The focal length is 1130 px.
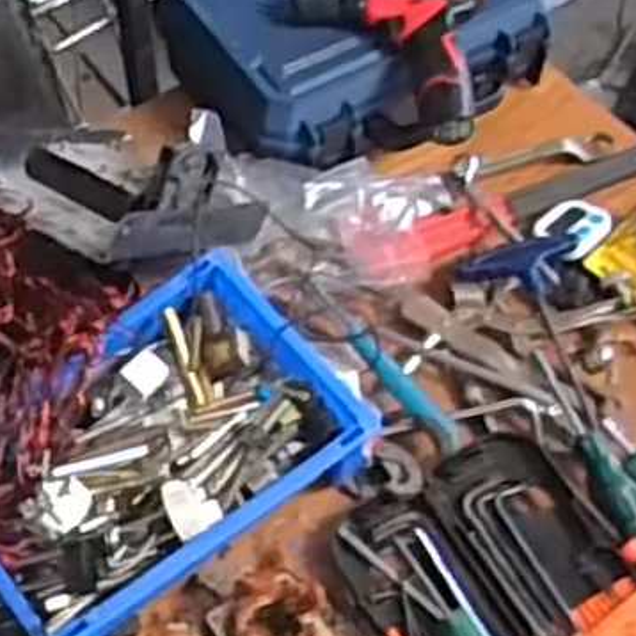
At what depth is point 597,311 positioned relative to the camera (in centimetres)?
108.1

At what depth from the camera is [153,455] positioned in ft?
2.871

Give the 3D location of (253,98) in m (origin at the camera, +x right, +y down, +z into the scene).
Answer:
(-0.063, -0.209, 1.104)

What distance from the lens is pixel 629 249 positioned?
3.684ft

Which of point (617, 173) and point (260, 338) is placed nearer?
point (260, 338)

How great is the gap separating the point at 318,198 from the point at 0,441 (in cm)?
39.1

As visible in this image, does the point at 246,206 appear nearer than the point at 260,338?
No

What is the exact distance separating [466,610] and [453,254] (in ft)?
1.184

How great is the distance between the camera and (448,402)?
1021 millimetres

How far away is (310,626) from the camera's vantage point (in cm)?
86.8

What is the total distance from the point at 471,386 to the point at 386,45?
353 millimetres

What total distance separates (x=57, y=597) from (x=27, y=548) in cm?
5.5

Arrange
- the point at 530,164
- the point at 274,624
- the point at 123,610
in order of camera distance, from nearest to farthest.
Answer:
the point at 123,610, the point at 274,624, the point at 530,164

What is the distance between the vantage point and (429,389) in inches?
40.43

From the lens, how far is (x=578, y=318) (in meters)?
1.069

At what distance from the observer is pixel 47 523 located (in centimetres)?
83.0

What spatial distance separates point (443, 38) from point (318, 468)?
1.484 feet

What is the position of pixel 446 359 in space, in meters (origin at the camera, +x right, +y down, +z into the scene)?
(0.118, 0.040, 1.040)

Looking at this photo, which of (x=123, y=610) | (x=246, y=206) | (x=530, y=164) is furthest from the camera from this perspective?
(x=530, y=164)

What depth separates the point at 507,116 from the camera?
1221 mm

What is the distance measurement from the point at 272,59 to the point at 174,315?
0.316 metres

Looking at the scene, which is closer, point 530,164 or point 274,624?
point 274,624

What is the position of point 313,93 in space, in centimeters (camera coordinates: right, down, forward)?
(-0.5, -21.3, 110.1)
